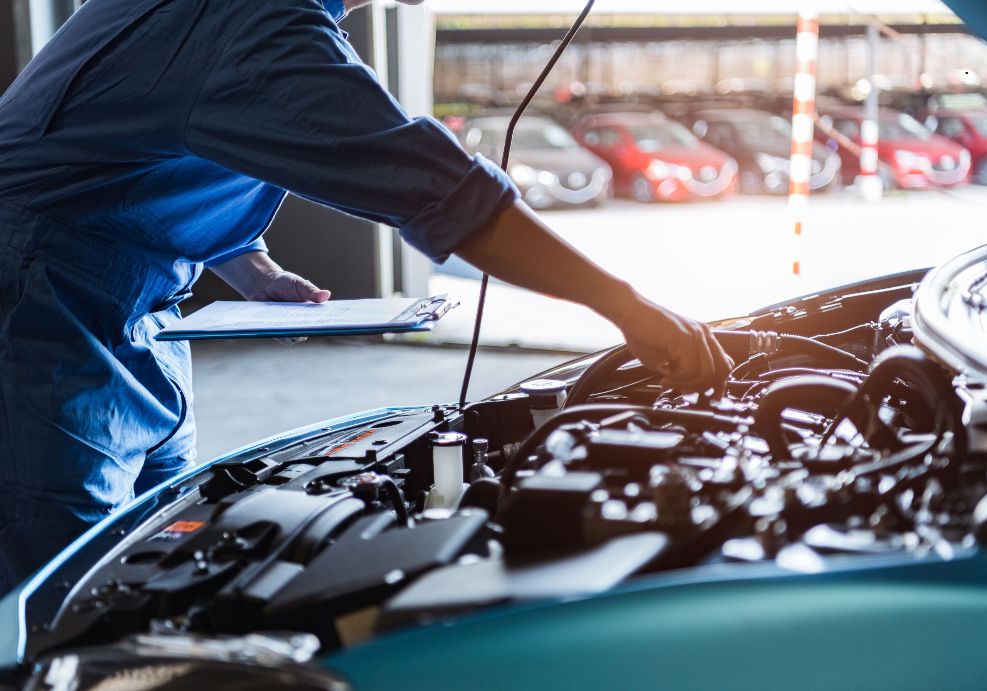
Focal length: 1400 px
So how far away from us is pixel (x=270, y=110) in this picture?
It's roughly 1.25 m from the lens.
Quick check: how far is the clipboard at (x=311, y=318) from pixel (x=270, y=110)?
It comes to 0.24 m.
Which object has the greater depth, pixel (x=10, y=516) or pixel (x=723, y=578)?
Pixel (x=10, y=516).
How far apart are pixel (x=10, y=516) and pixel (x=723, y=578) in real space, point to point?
0.76 m or so.
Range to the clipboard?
Roughly 1.41 m from the viewpoint.
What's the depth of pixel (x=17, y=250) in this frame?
Close to 1.40 m.
